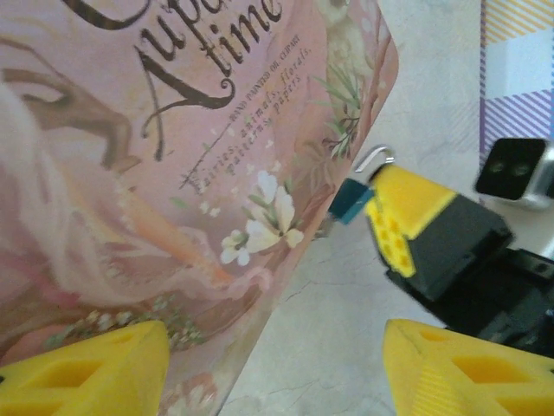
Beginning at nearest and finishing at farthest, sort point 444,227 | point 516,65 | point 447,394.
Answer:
point 447,394, point 444,227, point 516,65

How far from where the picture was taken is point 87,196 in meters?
0.081

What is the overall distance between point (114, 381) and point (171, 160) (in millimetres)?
56

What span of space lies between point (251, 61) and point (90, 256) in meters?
0.077

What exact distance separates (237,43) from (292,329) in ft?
0.689

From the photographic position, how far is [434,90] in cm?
40.5

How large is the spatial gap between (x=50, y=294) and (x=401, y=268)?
0.178m

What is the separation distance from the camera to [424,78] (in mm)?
388

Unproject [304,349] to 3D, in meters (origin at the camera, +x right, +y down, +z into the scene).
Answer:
(0.025, 0.111, 0.268)

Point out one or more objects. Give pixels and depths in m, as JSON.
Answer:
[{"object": "padlock", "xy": [351, 201], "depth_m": 0.194}, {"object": "pink illustrated box", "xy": [173, 172], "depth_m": 0.096}]

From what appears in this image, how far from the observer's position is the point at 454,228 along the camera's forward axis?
17.8 centimetres

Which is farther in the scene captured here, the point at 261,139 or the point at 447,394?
the point at 261,139

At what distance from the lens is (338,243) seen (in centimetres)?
29.2

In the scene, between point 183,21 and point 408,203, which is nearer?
point 183,21

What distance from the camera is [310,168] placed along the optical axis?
5.31 inches

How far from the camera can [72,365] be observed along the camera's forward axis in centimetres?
7.0

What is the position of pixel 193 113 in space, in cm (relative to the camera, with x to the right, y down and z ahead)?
(-2.3, -2.8, 9.9)

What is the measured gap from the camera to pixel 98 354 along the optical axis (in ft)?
0.233
